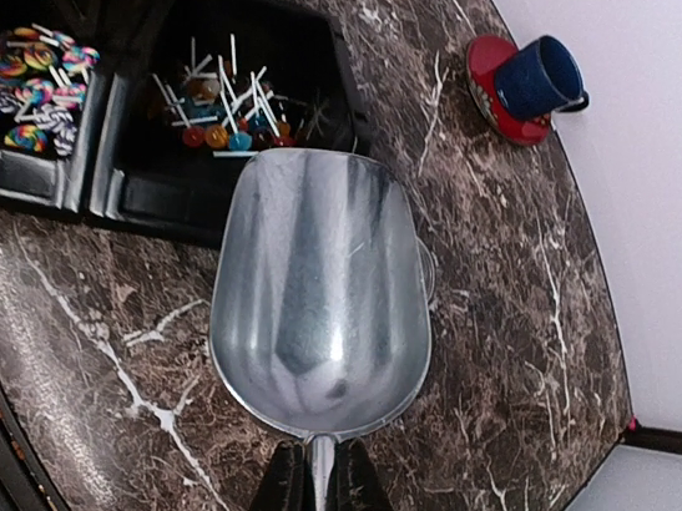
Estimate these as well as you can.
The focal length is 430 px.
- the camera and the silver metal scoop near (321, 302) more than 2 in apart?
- Yes
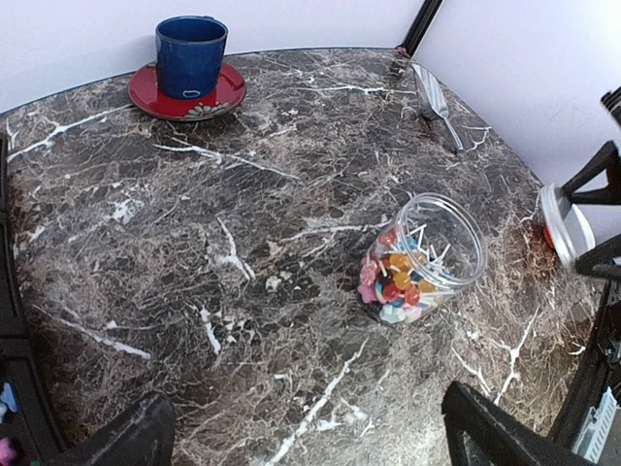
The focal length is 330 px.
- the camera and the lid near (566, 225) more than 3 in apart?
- Yes
